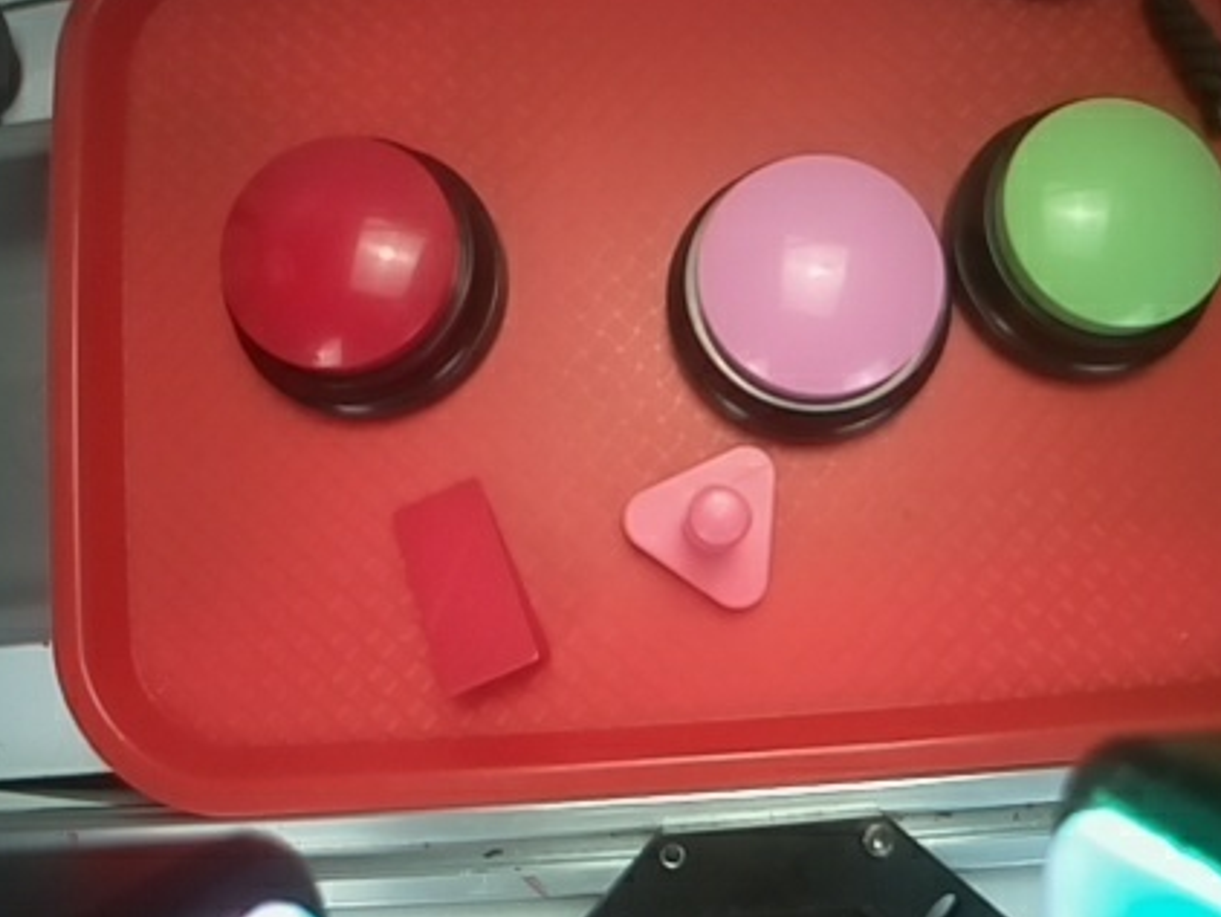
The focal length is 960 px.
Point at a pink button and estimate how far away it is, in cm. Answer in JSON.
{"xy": [817, 282], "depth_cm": 27.5}
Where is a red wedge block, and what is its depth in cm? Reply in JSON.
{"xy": [467, 591], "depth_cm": 29.0}
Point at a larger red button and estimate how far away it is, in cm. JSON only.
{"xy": [345, 264], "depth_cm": 27.2}
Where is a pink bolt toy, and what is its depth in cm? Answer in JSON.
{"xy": [719, 527], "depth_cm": 28.2}
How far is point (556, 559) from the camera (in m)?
0.30
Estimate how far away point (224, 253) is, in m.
0.28
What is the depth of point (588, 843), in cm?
29.1
